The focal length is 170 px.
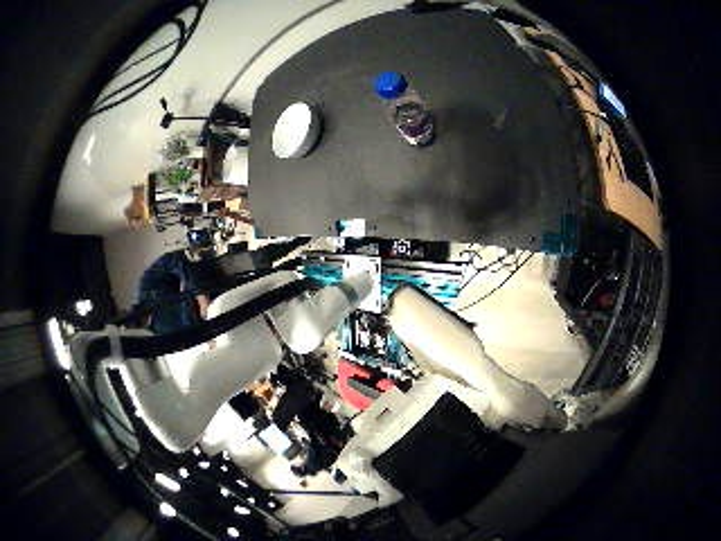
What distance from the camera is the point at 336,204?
486mm

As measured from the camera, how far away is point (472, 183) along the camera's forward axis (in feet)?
0.992

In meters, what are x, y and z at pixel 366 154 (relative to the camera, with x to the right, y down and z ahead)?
(0.012, -0.292, 0.406)

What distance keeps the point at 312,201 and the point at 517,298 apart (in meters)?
1.585

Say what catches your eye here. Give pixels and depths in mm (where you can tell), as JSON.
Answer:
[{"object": "white round cup", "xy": [296, 131], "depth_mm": 488}, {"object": "dark grey table", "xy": [485, 170], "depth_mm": 281}, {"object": "blue cap", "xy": [390, 84]}]

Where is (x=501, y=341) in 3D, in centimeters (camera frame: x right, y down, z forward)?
(123.6, 66.7, 119.5)

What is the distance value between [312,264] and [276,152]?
461mm

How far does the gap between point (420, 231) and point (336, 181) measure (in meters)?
0.276

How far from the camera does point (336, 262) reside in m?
0.659

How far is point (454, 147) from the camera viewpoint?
30.0cm

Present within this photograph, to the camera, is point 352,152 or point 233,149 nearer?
point 352,152

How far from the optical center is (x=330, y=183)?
1.584 ft

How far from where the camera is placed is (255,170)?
678mm

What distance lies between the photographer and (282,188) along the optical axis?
599mm

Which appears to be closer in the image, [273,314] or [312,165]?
[273,314]

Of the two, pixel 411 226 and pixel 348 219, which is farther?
pixel 348 219

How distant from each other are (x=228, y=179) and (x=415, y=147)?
143.8 cm

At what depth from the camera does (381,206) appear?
0.419m
